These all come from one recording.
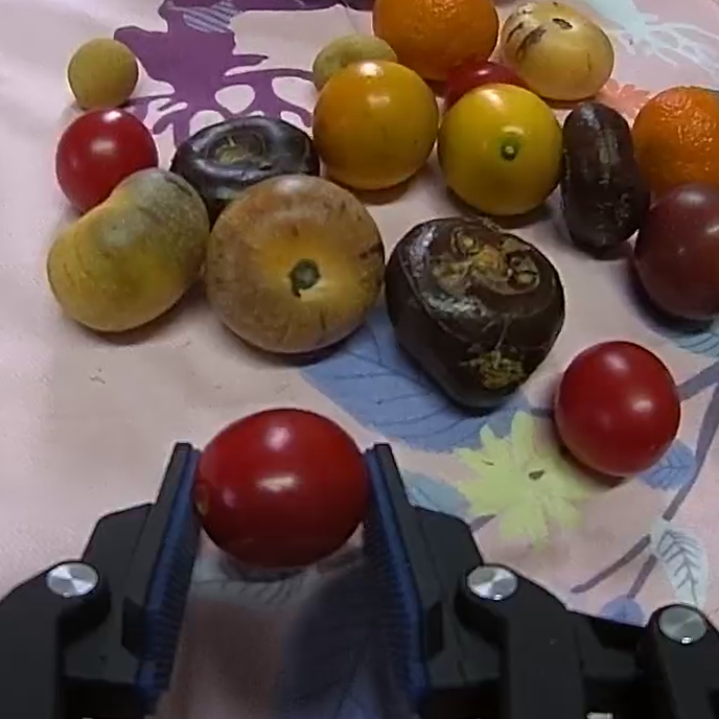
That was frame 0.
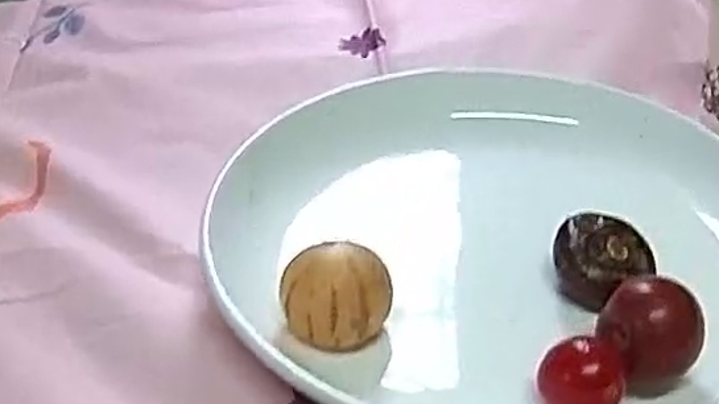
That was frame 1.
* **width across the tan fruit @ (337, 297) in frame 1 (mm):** 41
